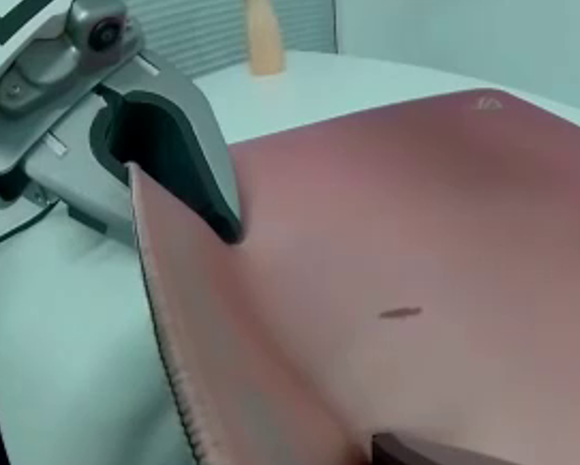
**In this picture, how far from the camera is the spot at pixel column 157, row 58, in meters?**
Seen from the camera, the spot at pixel column 157, row 58 lies at a depth of 0.170m.

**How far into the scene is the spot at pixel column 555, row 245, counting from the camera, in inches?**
The z-distance from the camera to the spot at pixel column 555, row 245 is 5.4in.

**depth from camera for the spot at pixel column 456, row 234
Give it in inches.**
The distance from the camera to the spot at pixel column 456, row 234 is 6.2in.

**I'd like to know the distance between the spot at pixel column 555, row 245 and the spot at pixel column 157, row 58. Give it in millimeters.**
The Euclidean distance from the spot at pixel column 555, row 245 to the spot at pixel column 157, row 58 measures 238mm.

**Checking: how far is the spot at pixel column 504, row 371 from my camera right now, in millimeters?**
Measured from the camera, the spot at pixel column 504, row 371 is 106mm away.

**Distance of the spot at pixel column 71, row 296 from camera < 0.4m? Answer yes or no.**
yes

